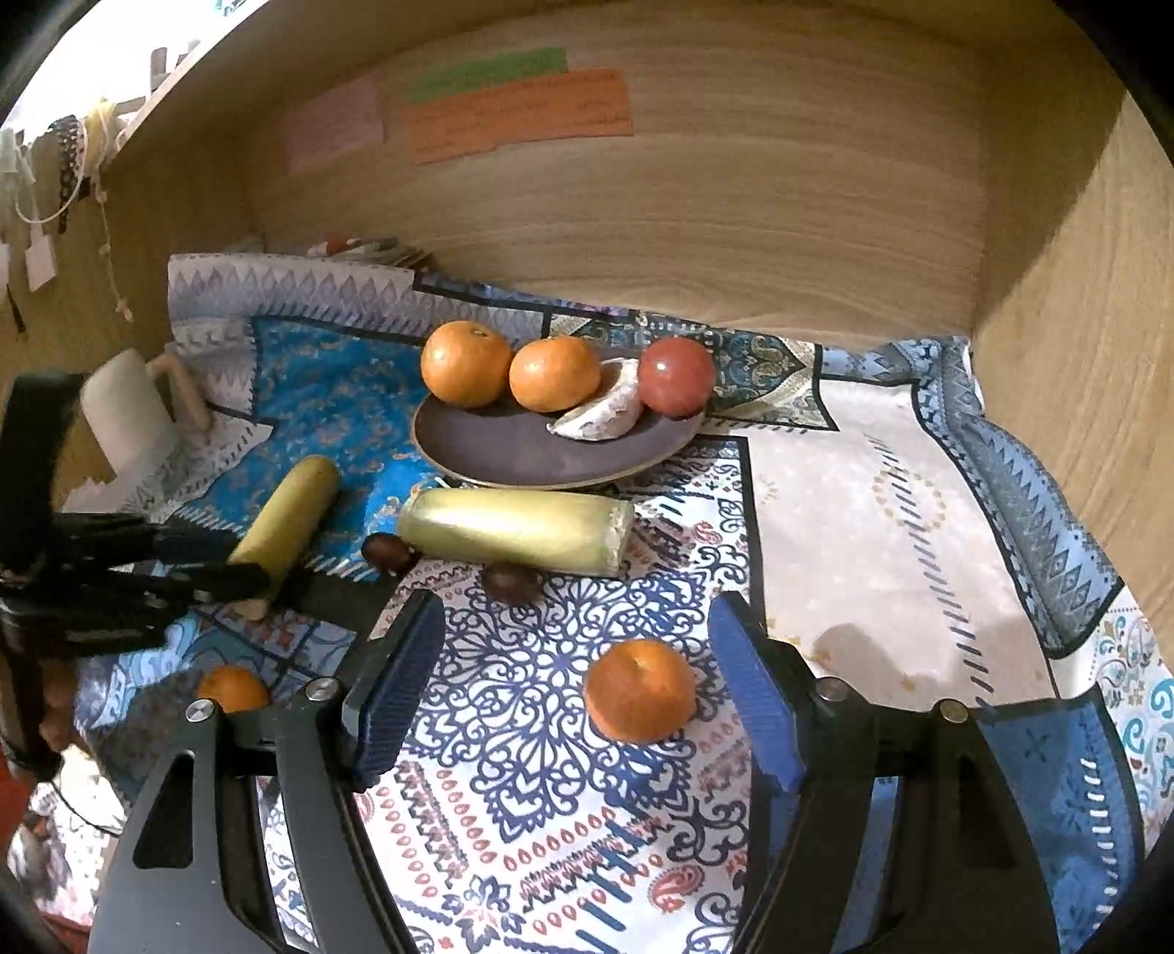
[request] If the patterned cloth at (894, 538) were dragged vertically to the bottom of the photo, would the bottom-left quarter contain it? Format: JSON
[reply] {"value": "no"}
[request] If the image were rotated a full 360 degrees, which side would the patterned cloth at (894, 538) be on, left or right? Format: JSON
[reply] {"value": "right"}
